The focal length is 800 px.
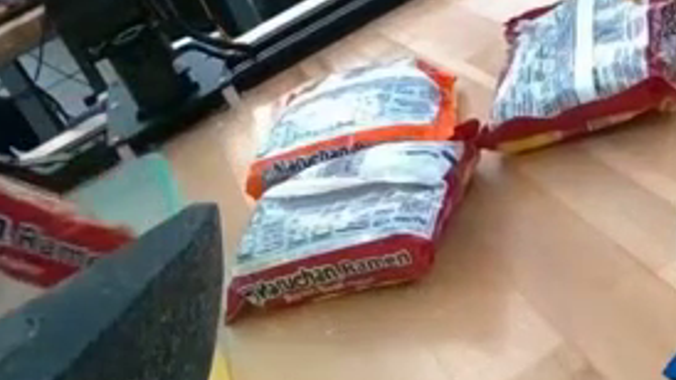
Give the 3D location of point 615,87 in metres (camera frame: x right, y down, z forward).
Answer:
(0.145, -0.054, 0.407)

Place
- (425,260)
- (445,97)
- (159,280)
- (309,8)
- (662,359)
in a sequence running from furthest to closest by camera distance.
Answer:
(309,8) > (445,97) > (425,260) > (662,359) > (159,280)

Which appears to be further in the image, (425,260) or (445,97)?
(445,97)

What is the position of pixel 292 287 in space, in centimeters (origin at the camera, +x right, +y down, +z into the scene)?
(-2.3, 4.9, 41.9)

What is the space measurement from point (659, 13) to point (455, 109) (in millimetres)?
135

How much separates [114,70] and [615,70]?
0.476 meters

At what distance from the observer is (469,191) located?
43.7 cm

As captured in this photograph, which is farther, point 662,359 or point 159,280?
point 662,359

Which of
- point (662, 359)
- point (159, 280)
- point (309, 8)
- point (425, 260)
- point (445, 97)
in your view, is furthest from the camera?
point (309, 8)

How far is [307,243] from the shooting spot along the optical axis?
401mm

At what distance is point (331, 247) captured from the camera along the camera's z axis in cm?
39.3

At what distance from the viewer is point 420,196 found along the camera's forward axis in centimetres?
39.6

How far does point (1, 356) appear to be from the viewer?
0.068m

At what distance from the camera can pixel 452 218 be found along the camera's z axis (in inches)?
16.65

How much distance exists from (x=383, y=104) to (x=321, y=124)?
0.140 feet

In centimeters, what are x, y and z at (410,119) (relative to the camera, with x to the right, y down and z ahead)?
(4.4, -4.3, 47.9)

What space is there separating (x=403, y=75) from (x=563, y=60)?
122 millimetres

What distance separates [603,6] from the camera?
459 millimetres

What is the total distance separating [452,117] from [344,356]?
179 millimetres

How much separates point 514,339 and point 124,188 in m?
0.403

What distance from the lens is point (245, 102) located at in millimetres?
728

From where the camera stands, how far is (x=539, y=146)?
44.2 centimetres
